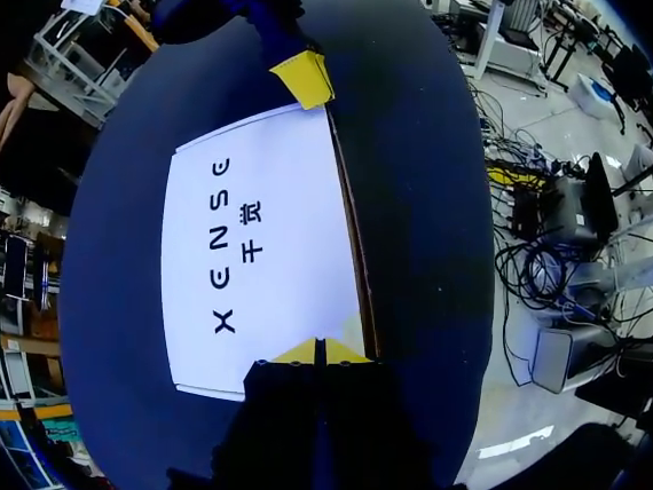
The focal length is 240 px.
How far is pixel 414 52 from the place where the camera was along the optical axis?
7.92 inches

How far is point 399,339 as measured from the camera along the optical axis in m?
0.149

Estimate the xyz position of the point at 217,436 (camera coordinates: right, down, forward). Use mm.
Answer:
(-100, 176, 153)

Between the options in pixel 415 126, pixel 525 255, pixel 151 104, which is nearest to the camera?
pixel 415 126

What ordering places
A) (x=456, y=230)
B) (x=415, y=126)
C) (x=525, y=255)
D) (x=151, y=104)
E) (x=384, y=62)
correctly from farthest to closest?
(x=525, y=255), (x=151, y=104), (x=384, y=62), (x=415, y=126), (x=456, y=230)

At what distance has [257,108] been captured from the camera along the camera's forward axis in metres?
0.214

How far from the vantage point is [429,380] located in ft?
0.455

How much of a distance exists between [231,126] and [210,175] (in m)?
0.043

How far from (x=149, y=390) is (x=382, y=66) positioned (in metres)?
0.430

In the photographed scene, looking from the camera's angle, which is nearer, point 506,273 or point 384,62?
point 384,62

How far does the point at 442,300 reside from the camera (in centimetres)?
14.9

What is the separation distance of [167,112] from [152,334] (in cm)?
29.5

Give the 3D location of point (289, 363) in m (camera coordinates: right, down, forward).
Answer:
(-0.014, 0.045, 0.084)

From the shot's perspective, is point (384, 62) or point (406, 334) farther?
point (384, 62)

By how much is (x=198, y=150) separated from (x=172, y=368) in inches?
6.48

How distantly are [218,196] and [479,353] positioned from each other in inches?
8.32

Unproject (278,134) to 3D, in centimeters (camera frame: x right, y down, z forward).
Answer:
(-3.1, -7.2, 14.4)

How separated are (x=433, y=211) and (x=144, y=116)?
1.431ft

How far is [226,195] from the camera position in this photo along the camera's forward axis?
14.3cm

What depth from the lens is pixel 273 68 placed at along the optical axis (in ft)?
0.370

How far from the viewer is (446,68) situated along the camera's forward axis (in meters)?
0.190

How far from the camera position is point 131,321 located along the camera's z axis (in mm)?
194

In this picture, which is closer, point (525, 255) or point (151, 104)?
point (151, 104)
